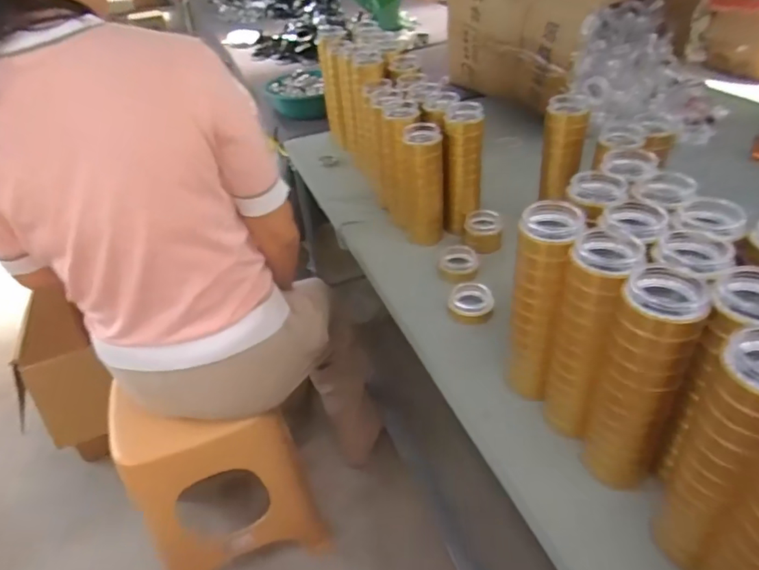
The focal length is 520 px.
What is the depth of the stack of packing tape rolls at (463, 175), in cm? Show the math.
Endpoints: (460, 101), (460, 233)
Real span ≈ 24.2 cm
Span in pixels = 233 - 101 = 132 px
Distance = focal length · real span / span in pixels = 520 · 24.2 / 132 = 95.3 cm
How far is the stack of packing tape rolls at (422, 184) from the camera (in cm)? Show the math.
Endpoints: (421, 122), (425, 245)
Real span ≈ 22.5 cm
Span in pixels = √((425 - 421)² + (245 - 122)²) = 123 px
Distance = focal length · real span / span in pixels = 520 · 22.5 / 123 = 95.1 cm
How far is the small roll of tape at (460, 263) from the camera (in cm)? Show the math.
Endpoints: (437, 263), (479, 263)
Real span ≈ 7.2 cm
Span in pixels = 479 - 437 = 42 px
Distance = focal length · real span / span in pixels = 520 · 7.2 / 42 = 89.1 cm
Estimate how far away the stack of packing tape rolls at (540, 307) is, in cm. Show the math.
Endpoints: (564, 201), (514, 390)
Real span ≈ 22.7 cm
Span in pixels = √((564 - 514)² + (390 - 201)²) = 196 px
Distance = focal length · real span / span in pixels = 520 · 22.7 / 196 = 60.2 cm
